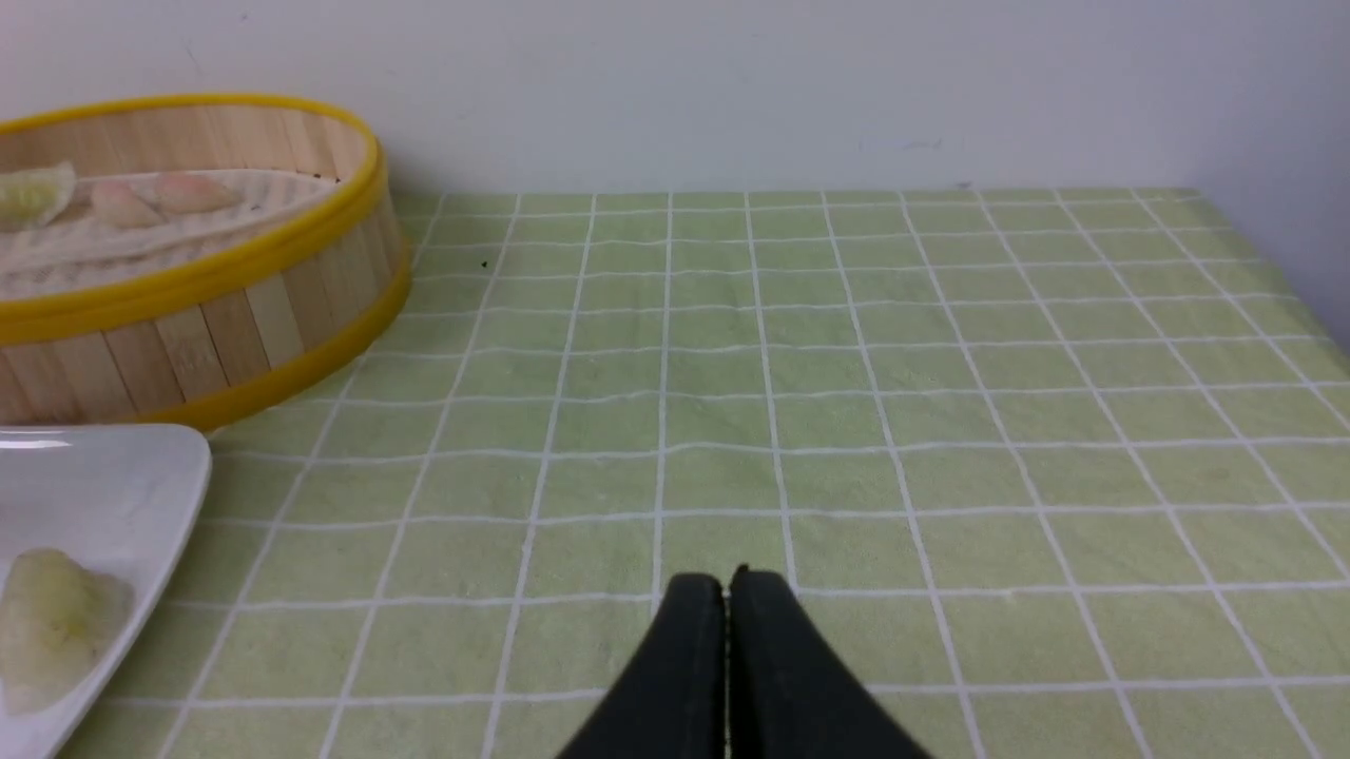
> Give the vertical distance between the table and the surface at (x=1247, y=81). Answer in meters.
0.067 metres
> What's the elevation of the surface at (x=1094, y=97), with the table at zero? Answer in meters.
0.059 metres
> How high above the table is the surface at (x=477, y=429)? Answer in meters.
0.000 metres
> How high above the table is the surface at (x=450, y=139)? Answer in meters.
0.040 metres
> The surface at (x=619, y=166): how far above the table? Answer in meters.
0.021 metres
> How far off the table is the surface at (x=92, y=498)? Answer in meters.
0.016 metres
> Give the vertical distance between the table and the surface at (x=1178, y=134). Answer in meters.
0.035 metres
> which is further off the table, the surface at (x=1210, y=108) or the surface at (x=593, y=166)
the surface at (x=1210, y=108)
